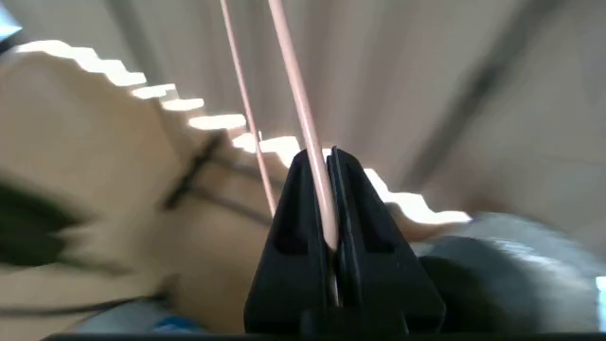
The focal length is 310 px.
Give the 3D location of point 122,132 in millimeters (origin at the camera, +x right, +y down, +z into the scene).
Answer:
(-762, -164, 1294)

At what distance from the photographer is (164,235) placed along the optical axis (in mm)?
1103

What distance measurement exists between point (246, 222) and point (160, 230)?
1.031 ft

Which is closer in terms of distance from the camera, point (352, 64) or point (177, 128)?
point (352, 64)

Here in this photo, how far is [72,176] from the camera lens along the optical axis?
1.202 metres

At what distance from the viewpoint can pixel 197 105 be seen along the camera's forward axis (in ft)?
4.383

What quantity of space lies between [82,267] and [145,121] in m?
0.617

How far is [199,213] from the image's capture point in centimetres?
114.4

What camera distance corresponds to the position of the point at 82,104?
1351 mm

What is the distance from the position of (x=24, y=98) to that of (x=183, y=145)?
0.797m

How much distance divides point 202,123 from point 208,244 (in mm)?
528

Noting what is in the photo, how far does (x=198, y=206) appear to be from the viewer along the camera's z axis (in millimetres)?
1155

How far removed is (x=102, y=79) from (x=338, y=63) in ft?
3.833

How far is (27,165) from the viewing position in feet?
4.003

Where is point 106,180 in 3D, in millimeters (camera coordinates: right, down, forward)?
(-769, 39, 1196)

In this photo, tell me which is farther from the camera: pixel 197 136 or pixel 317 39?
pixel 197 136

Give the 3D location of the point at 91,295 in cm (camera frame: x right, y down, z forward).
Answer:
(-70.0, 41.5, 100.4)

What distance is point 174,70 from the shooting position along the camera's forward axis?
118.7 cm

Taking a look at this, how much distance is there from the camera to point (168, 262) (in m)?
1.061

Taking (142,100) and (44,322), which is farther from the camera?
(142,100)

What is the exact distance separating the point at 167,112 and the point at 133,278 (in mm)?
698
